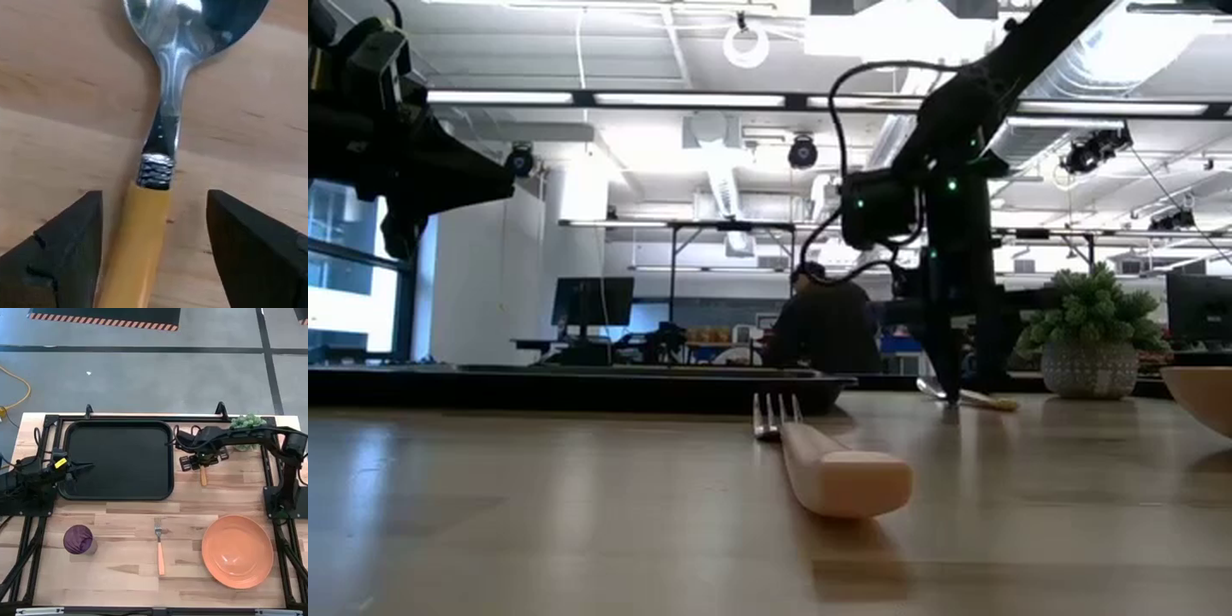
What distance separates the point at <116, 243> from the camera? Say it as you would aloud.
eleven centimetres

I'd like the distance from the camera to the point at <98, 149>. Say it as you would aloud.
ten centimetres

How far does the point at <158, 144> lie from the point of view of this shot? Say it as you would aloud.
ten centimetres

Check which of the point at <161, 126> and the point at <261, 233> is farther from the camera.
the point at <161, 126>

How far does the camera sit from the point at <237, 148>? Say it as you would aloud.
eleven centimetres

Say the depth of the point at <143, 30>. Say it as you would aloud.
nine centimetres

